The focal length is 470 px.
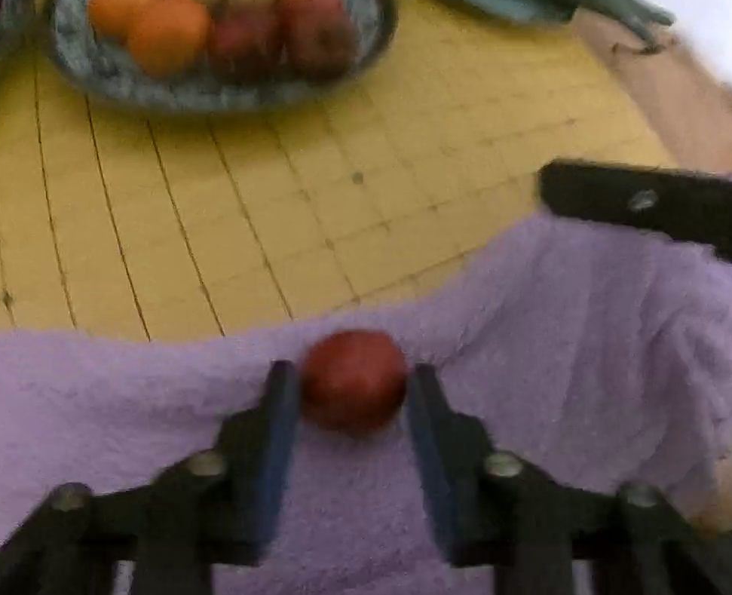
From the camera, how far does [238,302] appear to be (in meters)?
0.15

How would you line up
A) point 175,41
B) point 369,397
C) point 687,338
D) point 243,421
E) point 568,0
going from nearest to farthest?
point 243,421 → point 369,397 → point 175,41 → point 687,338 → point 568,0

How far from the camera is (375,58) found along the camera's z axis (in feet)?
0.59

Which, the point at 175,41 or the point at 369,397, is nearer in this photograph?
the point at 369,397

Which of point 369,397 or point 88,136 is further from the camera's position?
point 88,136

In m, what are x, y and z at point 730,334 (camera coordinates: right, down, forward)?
(0.208, 0.026, 0.203)

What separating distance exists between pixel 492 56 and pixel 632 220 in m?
0.17

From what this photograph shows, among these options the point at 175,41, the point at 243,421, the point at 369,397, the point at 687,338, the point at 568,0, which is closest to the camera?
the point at 243,421

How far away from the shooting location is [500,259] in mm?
175

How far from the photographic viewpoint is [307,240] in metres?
0.17

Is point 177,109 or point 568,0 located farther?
point 568,0

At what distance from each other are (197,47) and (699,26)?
0.51 metres

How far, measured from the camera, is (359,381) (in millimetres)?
120

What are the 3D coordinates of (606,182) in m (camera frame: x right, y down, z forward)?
(0.071, -0.032, 0.120)

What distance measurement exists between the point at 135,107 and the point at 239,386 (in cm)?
10.7

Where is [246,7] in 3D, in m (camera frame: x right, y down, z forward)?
(-0.048, -0.117, 0.157)

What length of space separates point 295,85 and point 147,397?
0.429 ft

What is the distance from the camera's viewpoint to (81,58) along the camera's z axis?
153 millimetres

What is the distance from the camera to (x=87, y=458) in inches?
4.54

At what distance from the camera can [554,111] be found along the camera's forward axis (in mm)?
236

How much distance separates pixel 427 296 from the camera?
6.30 inches

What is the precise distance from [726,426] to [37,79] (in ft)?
1.24

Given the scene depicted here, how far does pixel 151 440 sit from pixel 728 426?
0.26 metres
